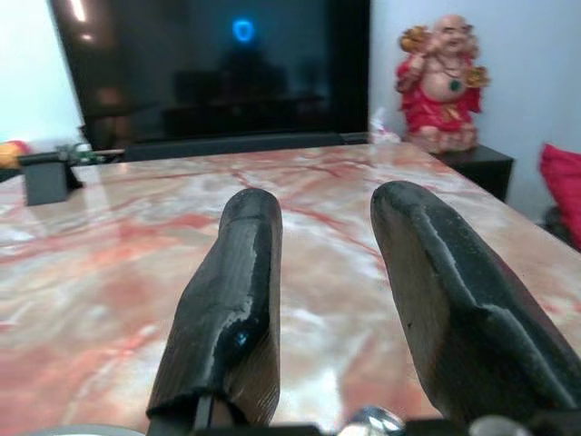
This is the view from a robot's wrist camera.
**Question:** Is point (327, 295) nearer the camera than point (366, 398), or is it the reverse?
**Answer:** point (366, 398)

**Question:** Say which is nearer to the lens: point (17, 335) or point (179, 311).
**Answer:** point (179, 311)

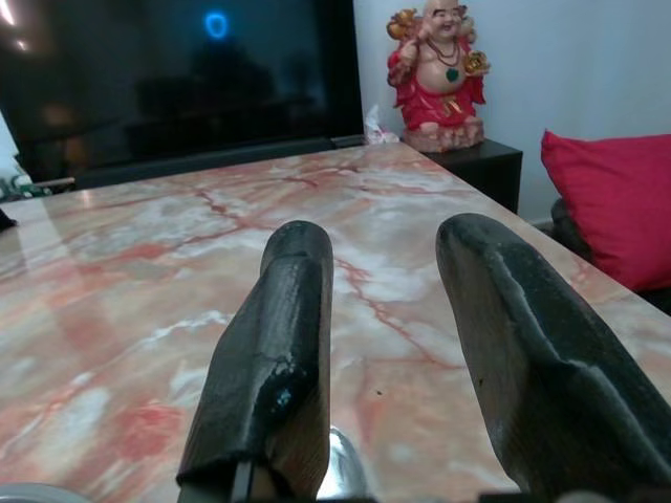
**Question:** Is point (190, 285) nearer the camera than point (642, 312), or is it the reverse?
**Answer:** point (642, 312)

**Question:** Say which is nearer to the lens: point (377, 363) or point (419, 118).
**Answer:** point (377, 363)

